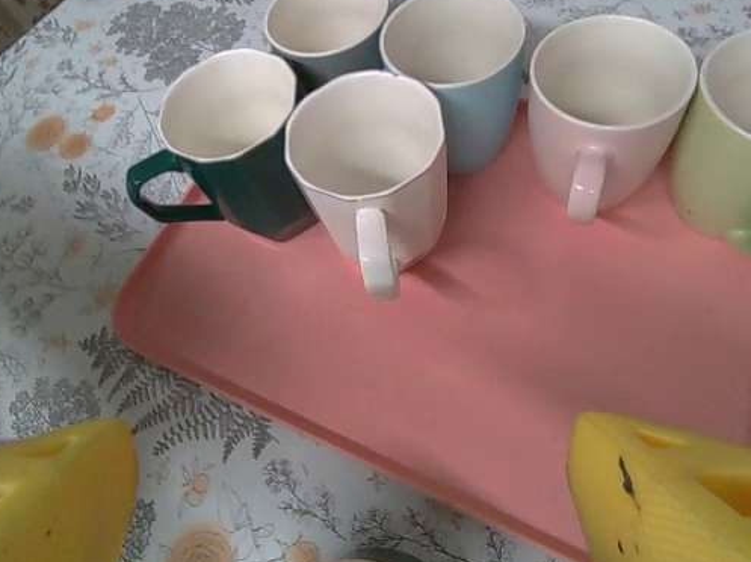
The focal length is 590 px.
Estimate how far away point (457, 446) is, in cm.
31.9
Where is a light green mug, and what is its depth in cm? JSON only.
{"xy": [748, 165], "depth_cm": 27.8}
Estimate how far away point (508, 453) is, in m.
0.311
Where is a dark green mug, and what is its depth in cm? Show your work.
Position in the image: (227, 109)
Endpoints: (217, 219), (245, 49)
Size in pixels = sqrt((245 - 217)^2 + (219 - 49)^2) = 172 px
Actual size: about 10.9 cm
Distance = focal length * actual size / size in pixels = 590 * 10.9 / 172 = 37.4 cm
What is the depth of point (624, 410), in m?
0.311
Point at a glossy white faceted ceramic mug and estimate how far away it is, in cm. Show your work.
Position in the image: (364, 136)
Endpoints: (331, 84), (433, 247)
Size in pixels = sqrt((433 - 331)^2 + (247 - 84)^2) = 192 px
Actual size: about 11.0 cm
Distance = focal length * actual size / size in pixels = 590 * 11.0 / 192 = 33.8 cm
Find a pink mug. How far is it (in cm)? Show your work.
Position in the image: (609, 76)
Endpoints: (554, 192), (642, 18)
Size in pixels = sqrt((642 - 554)^2 + (192 - 18)^2) = 195 px
Actual size: about 10.5 cm
Distance = focal length * actual size / size in pixels = 590 * 10.5 / 195 = 31.8 cm
